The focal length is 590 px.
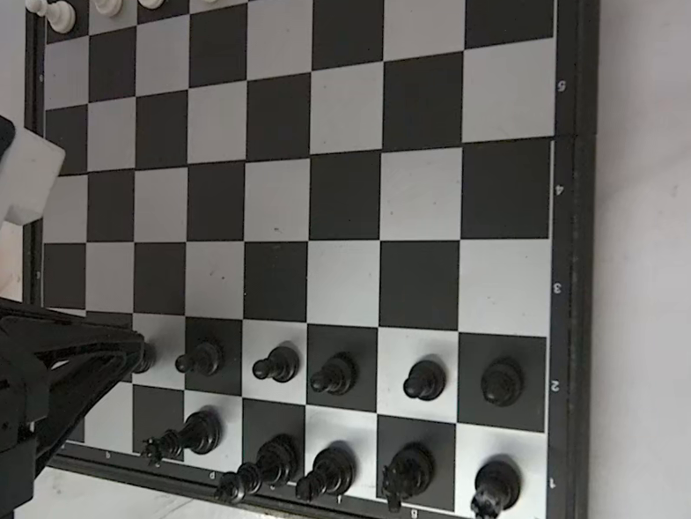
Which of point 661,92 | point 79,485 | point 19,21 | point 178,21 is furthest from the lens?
point 19,21

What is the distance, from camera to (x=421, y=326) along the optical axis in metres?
0.25

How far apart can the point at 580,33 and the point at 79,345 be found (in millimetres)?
232

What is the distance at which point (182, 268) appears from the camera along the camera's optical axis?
0.31 metres

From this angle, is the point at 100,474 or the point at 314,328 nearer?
the point at 314,328

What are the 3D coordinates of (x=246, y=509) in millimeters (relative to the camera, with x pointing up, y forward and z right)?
(-115, 287, -49)

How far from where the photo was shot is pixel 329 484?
0.25 metres

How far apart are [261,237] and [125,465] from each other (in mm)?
144

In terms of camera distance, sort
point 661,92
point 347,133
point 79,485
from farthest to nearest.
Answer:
point 79,485
point 347,133
point 661,92

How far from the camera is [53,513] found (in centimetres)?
37.1

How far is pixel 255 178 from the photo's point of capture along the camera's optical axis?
0.29 m

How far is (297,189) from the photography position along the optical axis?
27.8cm

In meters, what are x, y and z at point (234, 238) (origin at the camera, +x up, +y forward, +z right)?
(0.009, 0.293, -0.055)

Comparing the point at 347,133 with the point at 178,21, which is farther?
the point at 178,21

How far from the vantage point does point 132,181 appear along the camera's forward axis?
1.058 feet

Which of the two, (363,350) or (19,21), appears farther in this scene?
(19,21)

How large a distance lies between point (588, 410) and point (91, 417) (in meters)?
0.26

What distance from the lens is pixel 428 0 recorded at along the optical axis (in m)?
0.25

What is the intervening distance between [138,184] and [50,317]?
0.09 m

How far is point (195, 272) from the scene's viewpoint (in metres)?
0.30

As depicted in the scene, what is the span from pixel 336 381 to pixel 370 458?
3.6 centimetres

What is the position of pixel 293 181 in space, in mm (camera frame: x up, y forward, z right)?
(34, 279, -25)

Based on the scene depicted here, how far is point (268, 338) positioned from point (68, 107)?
7.05 inches
